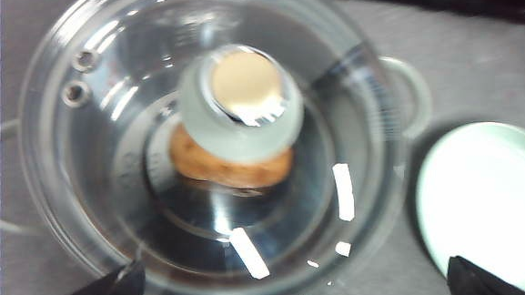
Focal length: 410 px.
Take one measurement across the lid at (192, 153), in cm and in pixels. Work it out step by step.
Actual size ≈ 24.0 cm
Edge pixels: (77, 256), (345, 19)
Apparent size = √((345 - 77)² + (256 - 19)²) = 358 px
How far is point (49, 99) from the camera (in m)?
0.251
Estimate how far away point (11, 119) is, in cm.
37.1
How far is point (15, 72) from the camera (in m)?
0.381
